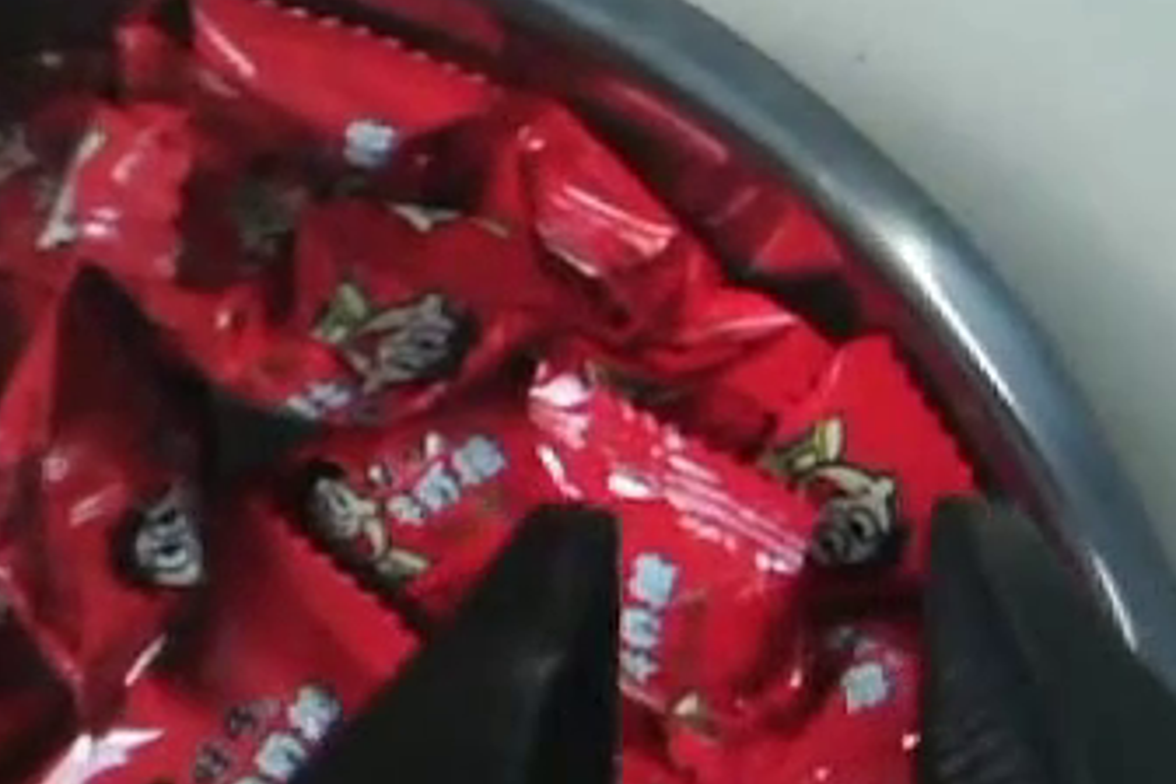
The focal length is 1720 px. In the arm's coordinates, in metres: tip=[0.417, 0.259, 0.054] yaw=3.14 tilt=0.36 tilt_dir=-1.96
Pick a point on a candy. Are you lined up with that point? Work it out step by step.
Candy: pixel (726, 572)
Where the gripper would land: (713, 505)
Offset right in the picture ≈ 0.001 m
Offset up in the picture ≈ -0.006 m
Picture right, in the arm's axes = (cos(yaw), sin(yaw)) = (cos(3.14), sin(3.14)) = (-1.000, 0.002)
Picture up, in the arm's axes = (-sin(yaw), cos(yaw)) = (-0.002, -1.000)
Move = offset right × picture right + offset up × picture up = 0.001 × (-1.000, 0.002) + (-0.006) × (-0.002, -1.000) = (-0.001, 0.006) m
Target = tip + move = (0.417, 0.259) + (-0.001, 0.006) = (0.416, 0.265) m
Length of the move = √((-0.001)² + 0.006²) = 0.006 m
Lined up (within 0.02 m)? 0.006 < 0.02, so yes
